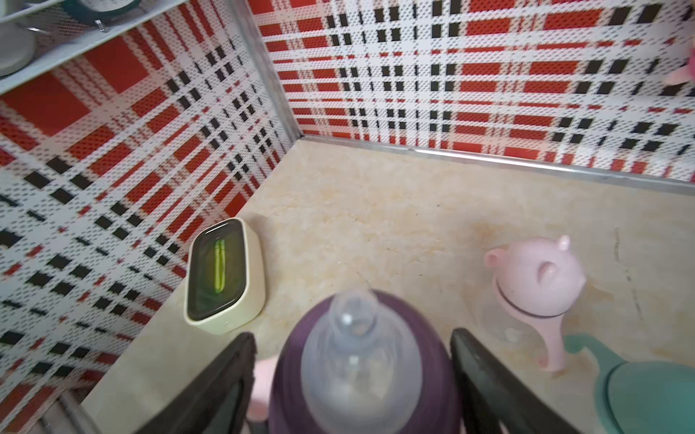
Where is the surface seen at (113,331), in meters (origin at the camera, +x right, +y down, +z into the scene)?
(-0.479, 0.223, 0.491)

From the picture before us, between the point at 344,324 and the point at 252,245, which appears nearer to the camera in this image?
the point at 344,324

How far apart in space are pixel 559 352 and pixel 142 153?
2.297ft

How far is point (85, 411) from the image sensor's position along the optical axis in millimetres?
417

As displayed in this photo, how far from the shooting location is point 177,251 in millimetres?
572

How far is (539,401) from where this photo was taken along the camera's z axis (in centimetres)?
6.3

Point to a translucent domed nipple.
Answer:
[361, 361]

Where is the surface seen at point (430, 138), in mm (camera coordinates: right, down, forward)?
(212, -184, 640)

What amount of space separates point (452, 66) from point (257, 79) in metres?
0.49

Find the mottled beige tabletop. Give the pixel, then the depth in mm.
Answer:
(376, 211), 539 mm

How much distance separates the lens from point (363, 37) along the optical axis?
1.690 feet

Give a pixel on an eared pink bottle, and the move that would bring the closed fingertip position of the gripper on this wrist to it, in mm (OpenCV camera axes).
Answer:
[533,281], offset (170, 9, 131)

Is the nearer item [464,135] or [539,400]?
[539,400]

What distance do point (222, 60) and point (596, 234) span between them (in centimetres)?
82.1

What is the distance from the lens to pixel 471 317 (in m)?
0.38

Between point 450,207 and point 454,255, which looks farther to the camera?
point 450,207

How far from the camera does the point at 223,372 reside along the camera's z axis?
2.97 inches

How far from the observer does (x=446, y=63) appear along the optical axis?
0.49 m

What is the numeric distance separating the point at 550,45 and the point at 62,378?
1008 mm

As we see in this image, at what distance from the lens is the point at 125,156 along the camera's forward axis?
0.45 metres
